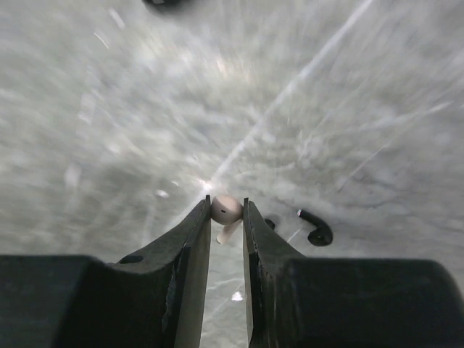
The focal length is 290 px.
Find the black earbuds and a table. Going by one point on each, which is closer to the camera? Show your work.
Black earbuds: pixel (315, 230), depth: about 21.0 cm
Table: pixel (109, 109), depth: about 23.4 cm
Depths: 21.0 < 23.4
Closer to the camera: black earbuds
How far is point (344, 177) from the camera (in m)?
0.204
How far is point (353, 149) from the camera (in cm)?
20.0
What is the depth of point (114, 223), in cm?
25.1
